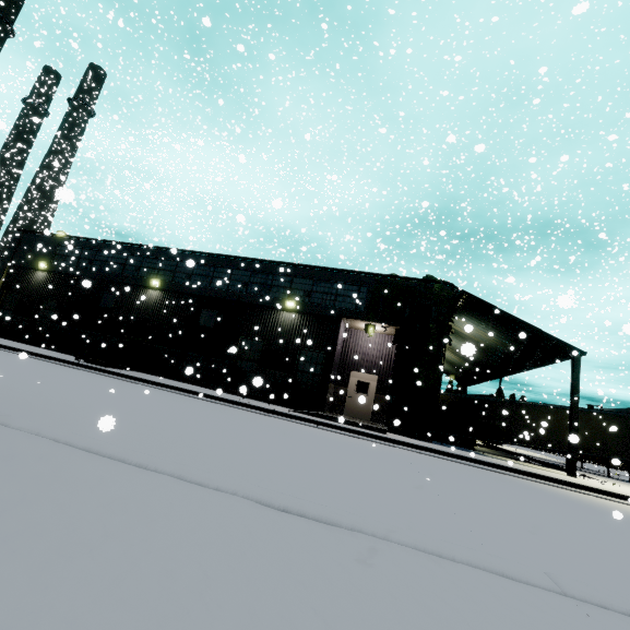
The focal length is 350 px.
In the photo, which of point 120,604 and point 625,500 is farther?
point 625,500

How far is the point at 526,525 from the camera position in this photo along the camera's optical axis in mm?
5789

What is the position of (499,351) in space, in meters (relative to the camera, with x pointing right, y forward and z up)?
(11.42, 22.27, -2.25)

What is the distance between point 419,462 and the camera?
10.7 meters

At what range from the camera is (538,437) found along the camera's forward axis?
22963 mm

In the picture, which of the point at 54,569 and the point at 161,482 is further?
the point at 161,482

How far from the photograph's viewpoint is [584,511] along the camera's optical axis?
865 centimetres

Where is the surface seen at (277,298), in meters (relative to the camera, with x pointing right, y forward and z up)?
(-2.16, 19.85, 0.92)

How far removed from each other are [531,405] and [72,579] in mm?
27068

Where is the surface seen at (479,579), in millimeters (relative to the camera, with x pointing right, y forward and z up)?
(1172, 2588, -1891)

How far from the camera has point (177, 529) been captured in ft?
7.24

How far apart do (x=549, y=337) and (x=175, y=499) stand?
18404 mm

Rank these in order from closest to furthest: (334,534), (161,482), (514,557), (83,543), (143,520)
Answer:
(83,543)
(143,520)
(334,534)
(161,482)
(514,557)

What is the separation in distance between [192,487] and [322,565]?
137cm

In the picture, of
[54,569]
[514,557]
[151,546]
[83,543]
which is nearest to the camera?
[54,569]

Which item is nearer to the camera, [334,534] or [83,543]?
[83,543]

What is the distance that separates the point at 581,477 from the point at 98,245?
99.3 feet

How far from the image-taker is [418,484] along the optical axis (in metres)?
7.19

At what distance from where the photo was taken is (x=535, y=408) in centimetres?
2339

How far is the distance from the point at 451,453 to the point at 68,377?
1413 centimetres

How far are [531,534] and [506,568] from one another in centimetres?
322

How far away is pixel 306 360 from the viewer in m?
18.8

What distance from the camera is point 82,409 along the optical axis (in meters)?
6.71
